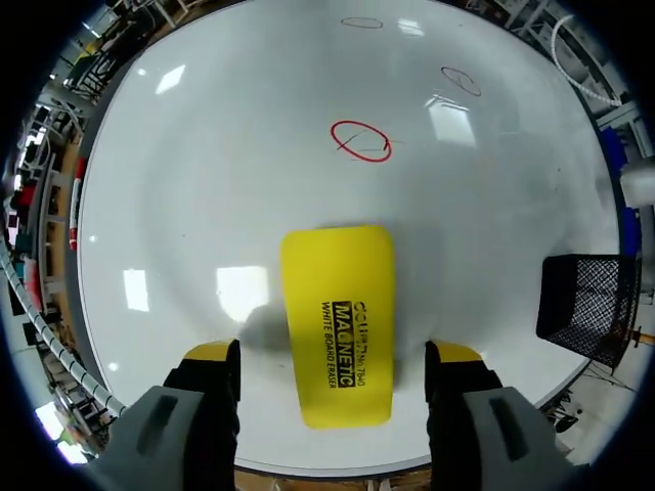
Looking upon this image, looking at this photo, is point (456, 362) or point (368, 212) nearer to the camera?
point (456, 362)

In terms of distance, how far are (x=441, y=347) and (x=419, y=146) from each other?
116 millimetres

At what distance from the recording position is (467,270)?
0.116 metres

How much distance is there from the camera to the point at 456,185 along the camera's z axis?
0.117 meters

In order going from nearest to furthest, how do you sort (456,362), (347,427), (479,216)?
1. (456,362)
2. (347,427)
3. (479,216)

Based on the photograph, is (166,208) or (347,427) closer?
(347,427)

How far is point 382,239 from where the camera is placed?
91 millimetres

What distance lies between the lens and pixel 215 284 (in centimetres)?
11.9

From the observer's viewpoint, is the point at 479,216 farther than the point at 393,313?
Yes

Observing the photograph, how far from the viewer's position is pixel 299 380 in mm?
91

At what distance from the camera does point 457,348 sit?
7.8 cm

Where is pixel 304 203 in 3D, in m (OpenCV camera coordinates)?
(-0.016, -0.027, 0.119)

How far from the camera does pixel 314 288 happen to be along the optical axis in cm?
9.1

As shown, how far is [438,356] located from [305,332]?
0.195ft

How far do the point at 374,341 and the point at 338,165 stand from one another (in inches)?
3.78

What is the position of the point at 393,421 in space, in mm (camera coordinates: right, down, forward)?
(44, 123, 114)

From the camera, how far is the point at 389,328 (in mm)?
90

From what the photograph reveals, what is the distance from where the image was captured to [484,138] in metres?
0.117

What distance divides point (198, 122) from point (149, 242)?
0.329ft

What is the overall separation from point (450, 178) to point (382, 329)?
0.101m

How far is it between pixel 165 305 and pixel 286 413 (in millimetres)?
116

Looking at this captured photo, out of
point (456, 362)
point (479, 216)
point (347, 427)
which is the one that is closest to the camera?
point (456, 362)

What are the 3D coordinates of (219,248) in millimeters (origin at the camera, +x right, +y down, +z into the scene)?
(-69, -1, 119)
